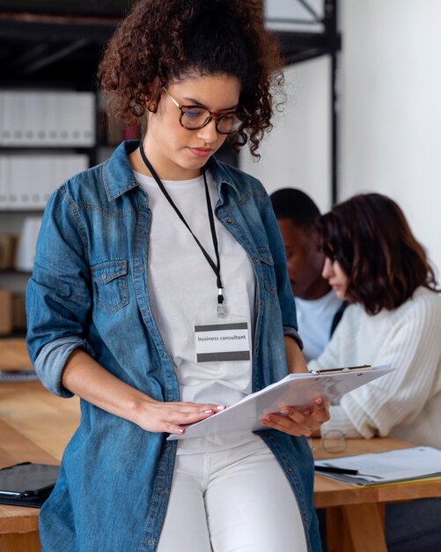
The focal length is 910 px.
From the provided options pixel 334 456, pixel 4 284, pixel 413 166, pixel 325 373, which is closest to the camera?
pixel 325 373

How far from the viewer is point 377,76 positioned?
547 cm

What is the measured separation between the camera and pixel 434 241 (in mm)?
4910

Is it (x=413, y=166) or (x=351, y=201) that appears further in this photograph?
(x=413, y=166)

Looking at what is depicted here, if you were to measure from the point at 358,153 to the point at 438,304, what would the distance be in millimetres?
3468

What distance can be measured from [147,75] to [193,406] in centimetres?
57

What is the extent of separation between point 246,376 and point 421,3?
156 inches

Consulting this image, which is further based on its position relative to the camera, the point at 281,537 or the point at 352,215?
the point at 352,215

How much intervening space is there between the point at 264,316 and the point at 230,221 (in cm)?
18

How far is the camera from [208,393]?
1.50 m

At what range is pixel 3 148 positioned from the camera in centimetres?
639

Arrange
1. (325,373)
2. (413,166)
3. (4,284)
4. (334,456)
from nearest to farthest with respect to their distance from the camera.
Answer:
(325,373)
(334,456)
(413,166)
(4,284)

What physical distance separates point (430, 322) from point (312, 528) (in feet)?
2.72

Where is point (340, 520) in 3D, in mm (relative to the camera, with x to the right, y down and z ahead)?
(281, 574, 2148)

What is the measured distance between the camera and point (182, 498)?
145cm

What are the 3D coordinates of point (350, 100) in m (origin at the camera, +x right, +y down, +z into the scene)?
(0.82, -1.10, 5.75)

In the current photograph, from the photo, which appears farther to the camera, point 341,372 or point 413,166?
point 413,166

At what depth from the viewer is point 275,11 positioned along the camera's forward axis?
5.56 m

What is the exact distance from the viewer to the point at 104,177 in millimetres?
1590

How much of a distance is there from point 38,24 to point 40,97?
119cm

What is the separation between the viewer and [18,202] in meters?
6.04

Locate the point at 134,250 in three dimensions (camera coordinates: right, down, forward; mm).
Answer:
(-145, -42, 1533)

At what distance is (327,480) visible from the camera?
74.6 inches
